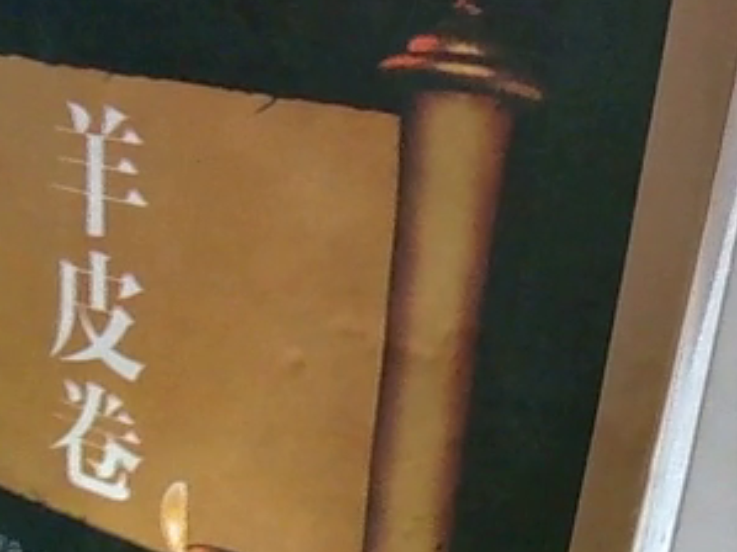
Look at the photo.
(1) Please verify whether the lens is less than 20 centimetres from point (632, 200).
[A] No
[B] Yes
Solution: [B]
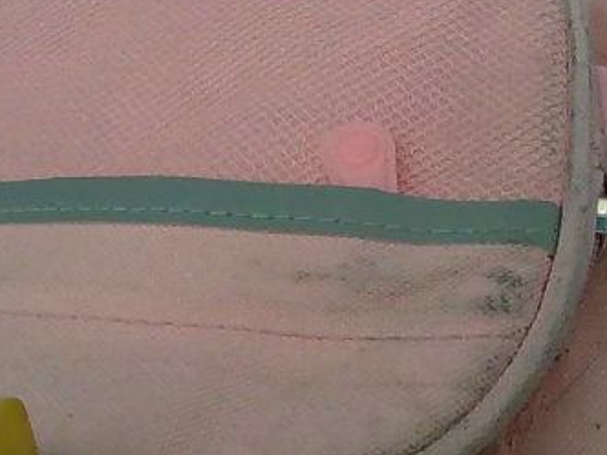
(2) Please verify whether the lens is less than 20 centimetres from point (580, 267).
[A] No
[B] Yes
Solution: [B]
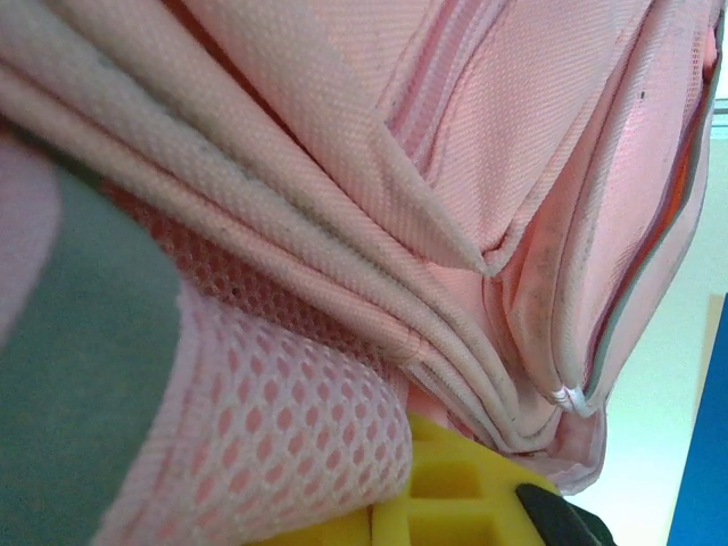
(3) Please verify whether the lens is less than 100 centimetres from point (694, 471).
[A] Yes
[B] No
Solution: [A]
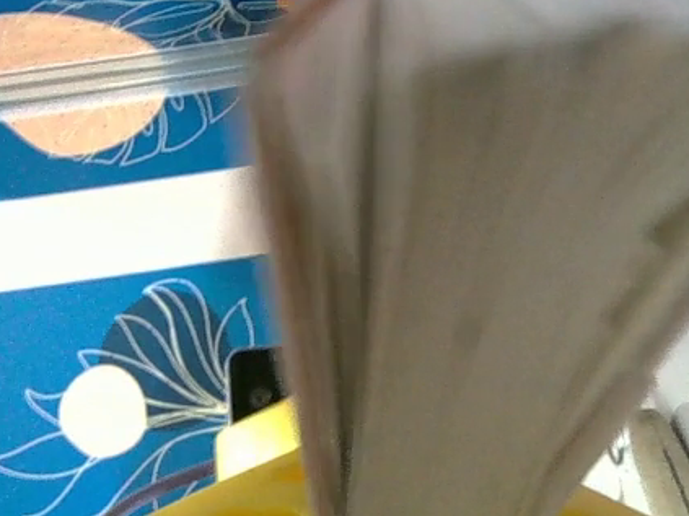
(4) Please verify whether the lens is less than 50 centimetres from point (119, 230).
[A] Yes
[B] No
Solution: [B]
